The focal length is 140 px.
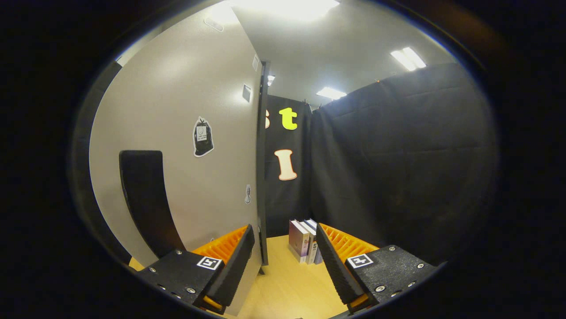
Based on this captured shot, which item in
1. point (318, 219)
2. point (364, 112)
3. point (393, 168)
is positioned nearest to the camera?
point (393, 168)

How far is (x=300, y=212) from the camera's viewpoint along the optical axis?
1.341m

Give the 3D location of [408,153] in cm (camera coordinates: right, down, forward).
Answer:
(71.2, -7.6, 62.2)

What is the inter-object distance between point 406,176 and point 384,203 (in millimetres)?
254

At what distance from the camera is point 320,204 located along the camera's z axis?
1.284 meters

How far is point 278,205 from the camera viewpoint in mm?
1248

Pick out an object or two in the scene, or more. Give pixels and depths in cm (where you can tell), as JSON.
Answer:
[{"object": "black cloth wall", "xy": [398, 168], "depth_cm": 69.6}, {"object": "wooden table", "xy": [287, 283]}, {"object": "pale cabinet door", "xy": [185, 146]}, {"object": "dark curved handle", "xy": [146, 204]}, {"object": "sticker", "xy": [203, 137]}]

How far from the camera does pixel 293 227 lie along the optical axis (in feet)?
1.981

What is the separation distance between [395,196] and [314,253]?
621 mm

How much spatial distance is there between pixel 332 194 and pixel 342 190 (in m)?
0.112

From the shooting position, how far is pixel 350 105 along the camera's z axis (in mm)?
1084

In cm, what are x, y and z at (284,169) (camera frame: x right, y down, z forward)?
(-2.2, 4.5, 136.2)

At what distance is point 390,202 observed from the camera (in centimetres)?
72.6

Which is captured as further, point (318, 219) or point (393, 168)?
point (318, 219)

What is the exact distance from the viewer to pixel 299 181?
140.7 centimetres

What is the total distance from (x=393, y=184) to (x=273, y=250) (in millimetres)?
831

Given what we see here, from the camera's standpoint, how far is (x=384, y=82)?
0.696 meters

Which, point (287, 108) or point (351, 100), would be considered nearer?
point (351, 100)
